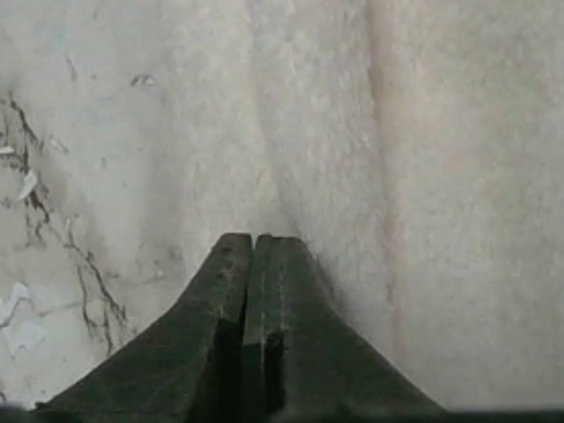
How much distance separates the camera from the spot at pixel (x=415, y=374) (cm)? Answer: The camera is 14.8 cm from the spot at pixel (x=415, y=374).
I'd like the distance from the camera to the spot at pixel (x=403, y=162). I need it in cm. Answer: 14.8 cm, roughly.
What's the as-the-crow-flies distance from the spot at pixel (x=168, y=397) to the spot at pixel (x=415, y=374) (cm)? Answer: Around 7.5 cm, point to point.
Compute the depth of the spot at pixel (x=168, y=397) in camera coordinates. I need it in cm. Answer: Somewhere near 8.2 cm.
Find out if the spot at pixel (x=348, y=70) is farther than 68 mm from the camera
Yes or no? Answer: yes
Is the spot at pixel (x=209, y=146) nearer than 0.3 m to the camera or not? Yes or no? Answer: yes
